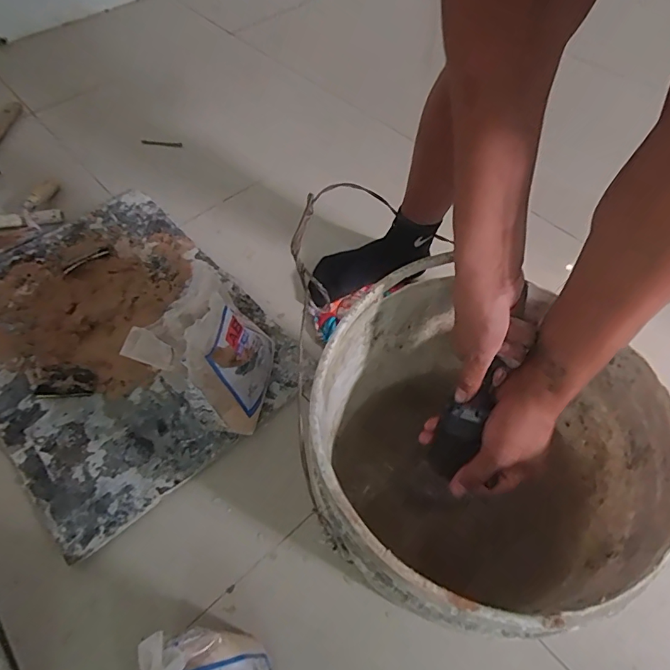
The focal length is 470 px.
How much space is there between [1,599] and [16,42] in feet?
4.944

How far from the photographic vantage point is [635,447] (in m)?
0.421

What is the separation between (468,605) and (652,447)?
0.226 m

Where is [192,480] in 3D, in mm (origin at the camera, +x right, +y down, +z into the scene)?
(-199, 203, 653)

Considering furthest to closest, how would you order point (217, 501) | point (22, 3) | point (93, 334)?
1. point (22, 3)
2. point (93, 334)
3. point (217, 501)

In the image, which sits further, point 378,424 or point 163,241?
point 163,241

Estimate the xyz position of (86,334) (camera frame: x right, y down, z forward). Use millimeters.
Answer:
(-416, -2, 785)

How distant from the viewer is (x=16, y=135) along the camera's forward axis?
1.162 m

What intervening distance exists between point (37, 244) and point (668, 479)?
3.448 feet

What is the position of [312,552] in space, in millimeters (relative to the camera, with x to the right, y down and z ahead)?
(-29, 282, 608)

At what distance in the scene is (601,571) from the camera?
0.389 m

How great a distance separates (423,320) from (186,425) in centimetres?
40.1

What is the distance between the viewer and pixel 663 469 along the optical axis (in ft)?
1.235

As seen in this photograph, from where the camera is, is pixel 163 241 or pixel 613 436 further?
pixel 163 241

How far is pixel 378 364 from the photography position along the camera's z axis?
1.746 feet

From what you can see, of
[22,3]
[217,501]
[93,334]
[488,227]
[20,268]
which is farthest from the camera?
[22,3]

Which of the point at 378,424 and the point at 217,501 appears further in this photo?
the point at 217,501

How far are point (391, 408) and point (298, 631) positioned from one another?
291 millimetres

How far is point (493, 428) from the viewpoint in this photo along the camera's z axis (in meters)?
0.420

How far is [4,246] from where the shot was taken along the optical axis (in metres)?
0.911

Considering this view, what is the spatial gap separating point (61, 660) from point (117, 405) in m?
0.322

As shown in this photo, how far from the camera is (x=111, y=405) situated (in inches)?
28.34

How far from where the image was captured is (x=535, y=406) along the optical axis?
39.8 cm
